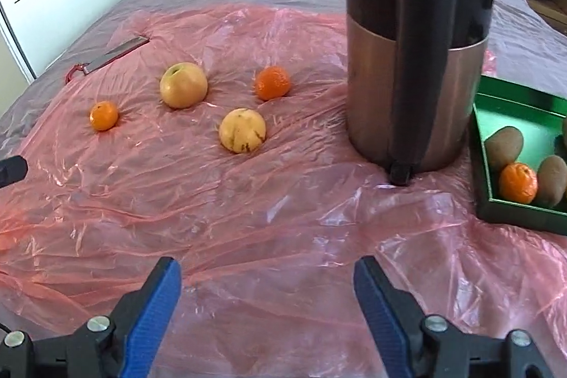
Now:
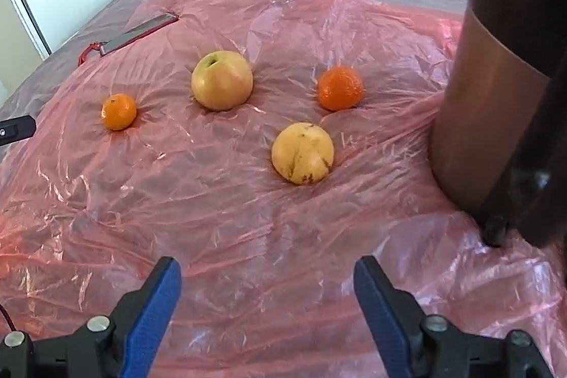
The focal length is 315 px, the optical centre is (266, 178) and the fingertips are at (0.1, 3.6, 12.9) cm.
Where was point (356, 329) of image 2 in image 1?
[280, 244]
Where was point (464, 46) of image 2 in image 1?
[349, 37]
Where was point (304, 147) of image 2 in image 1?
[240, 124]
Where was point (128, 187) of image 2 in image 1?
[114, 167]
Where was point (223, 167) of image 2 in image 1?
[184, 145]
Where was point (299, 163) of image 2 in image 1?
[238, 136]
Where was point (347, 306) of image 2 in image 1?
[273, 229]
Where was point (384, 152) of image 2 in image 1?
[306, 125]
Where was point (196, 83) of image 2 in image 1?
[163, 89]
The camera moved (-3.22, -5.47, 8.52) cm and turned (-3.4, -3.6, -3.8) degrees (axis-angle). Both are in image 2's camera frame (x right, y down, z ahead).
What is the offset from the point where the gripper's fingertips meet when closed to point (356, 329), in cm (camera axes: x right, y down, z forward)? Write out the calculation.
Same point in image 1: (280, 244)
Lens distortion: too large to triangulate
Estimated depth ≈ 17.4 cm
Right of the camera ≈ 5.6 cm
Down from the camera ≈ 9.4 cm
Offset = (right, down, depth) − fingertips = (5.6, 9.4, 17.4) − (0.1, 3.6, 12.9) = (5.5, 5.8, 4.5) cm
If I closed now, would that point be between the fingertips? no
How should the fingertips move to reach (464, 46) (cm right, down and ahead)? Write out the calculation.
Same point in image 1: (349, 37)
Lens distortion: too large to triangulate
Estimated depth ≈ 17.3 cm
Right of the camera ≈ 13.8 cm
Down from the camera ≈ -9.2 cm
Offset = (right, down, depth) − fingertips = (13.8, -9.2, 17.3) − (0.1, 3.6, 12.9) = (13.7, -12.8, 4.4) cm
If I closed now, would that point be between the fingertips? no
